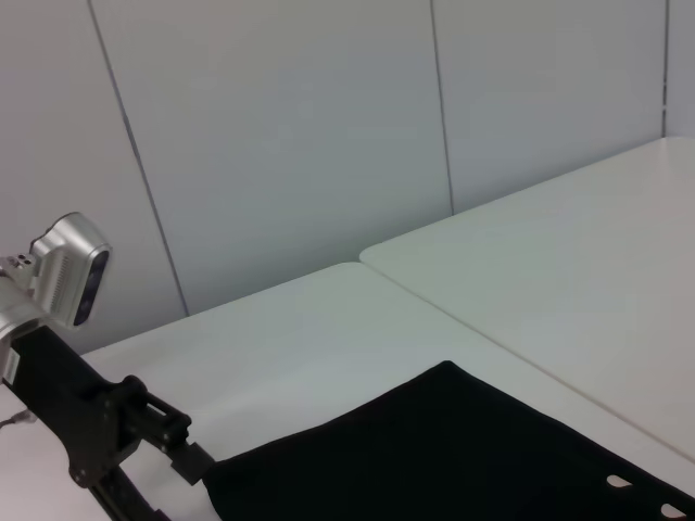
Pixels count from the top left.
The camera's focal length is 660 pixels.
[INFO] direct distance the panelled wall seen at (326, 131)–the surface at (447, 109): 17 cm
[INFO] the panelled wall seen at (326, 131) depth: 81 cm
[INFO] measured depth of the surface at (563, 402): 50 cm
